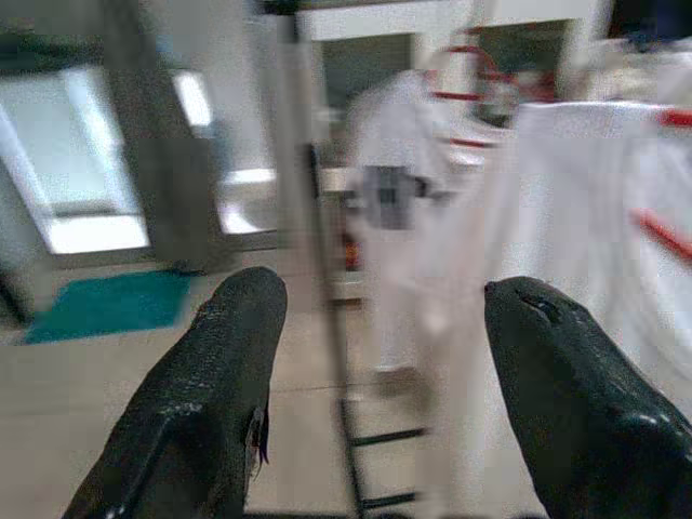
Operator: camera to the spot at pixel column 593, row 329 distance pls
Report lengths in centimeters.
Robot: 7.4 cm
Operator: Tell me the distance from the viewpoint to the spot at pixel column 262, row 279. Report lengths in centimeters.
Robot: 10.0 cm
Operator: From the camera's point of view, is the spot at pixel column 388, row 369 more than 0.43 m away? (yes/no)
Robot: yes
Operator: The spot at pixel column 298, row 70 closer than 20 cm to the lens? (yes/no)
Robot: no
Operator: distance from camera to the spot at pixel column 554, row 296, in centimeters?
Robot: 8.3 cm
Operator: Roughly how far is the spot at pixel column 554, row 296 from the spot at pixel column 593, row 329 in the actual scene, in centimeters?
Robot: 1.0 cm
